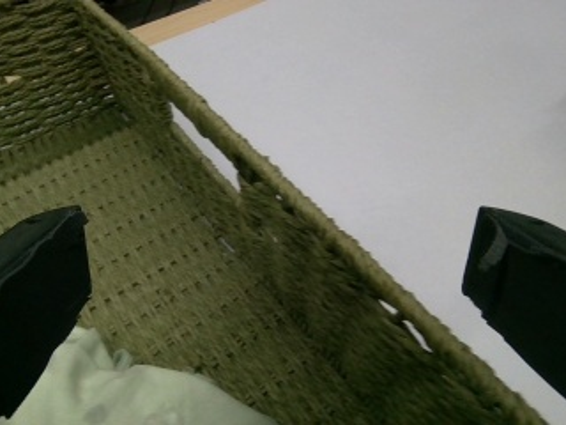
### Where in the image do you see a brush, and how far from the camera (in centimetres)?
The camera can't see the brush from here.

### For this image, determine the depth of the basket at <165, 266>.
24.8cm

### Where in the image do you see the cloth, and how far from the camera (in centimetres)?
<121, 394>, 15.4cm

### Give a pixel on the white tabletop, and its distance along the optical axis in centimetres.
<420, 107>, 35.6cm

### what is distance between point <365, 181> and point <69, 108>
26.3cm

